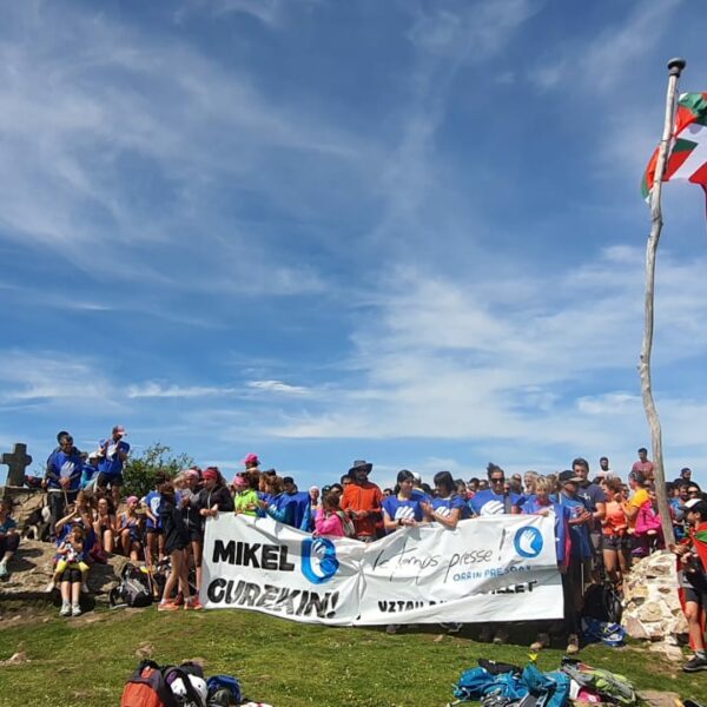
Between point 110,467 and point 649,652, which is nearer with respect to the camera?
point 649,652

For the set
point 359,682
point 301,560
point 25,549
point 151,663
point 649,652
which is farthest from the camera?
point 25,549

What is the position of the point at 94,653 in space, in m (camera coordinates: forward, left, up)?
(9.47, 3.64, -4.22)

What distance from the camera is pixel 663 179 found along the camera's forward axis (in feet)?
41.7

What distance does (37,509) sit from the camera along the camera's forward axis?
17.2 m

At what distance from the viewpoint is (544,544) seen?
9914 mm

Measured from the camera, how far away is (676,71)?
12633 millimetres

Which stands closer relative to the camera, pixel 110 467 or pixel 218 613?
pixel 218 613

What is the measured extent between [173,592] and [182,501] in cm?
163

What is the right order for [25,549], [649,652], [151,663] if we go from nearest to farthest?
[151,663]
[649,652]
[25,549]

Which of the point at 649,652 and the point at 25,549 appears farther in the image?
the point at 25,549

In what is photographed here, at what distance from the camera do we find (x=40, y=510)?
1709 cm

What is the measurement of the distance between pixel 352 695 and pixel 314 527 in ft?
16.3

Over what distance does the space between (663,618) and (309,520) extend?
5.70 meters

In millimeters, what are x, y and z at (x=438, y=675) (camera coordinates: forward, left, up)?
(7902, -1002, -3782)

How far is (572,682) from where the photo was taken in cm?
707

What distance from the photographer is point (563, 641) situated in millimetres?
9781

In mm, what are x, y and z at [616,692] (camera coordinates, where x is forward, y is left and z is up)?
(7133, -2789, -3588)

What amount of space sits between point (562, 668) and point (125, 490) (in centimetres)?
2093

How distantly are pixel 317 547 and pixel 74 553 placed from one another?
184 inches

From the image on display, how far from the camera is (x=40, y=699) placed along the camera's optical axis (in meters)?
6.95

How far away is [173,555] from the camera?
36.0 feet

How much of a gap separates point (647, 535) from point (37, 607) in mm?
10869
